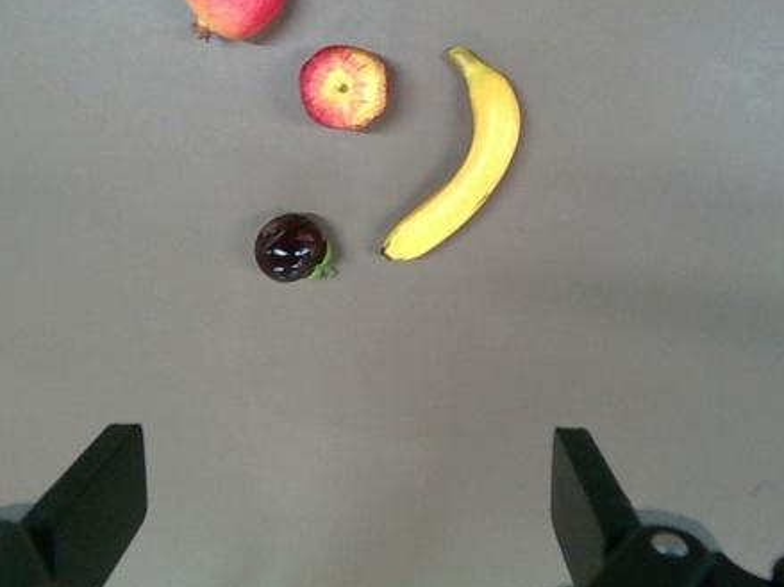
> How far must I translate sideways so my jaws align with the banana at <490, 154>? (Unit: cm) Use signs: + is left.
-9.1
> Going by the picture from the wrist, should the gripper shift up or shift down to point at the banana at <490, 154>?
up
> how far do I still have to push forward to be even with the banana at <490, 154>
(Unit: cm)
41.3
